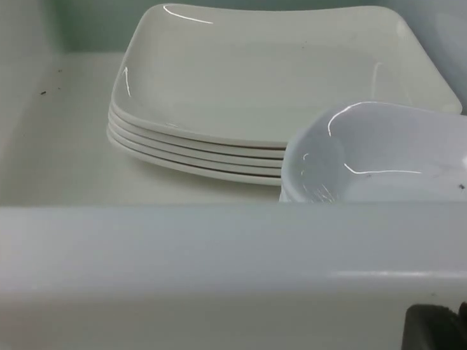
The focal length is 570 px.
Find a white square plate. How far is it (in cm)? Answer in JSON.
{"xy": [263, 73], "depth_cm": 47.9}
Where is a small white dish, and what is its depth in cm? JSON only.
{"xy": [429, 156], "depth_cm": 29.5}
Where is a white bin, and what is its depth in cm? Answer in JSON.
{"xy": [137, 245], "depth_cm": 12.9}
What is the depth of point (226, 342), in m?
0.130
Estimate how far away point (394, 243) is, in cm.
12.9
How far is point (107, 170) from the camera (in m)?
0.410
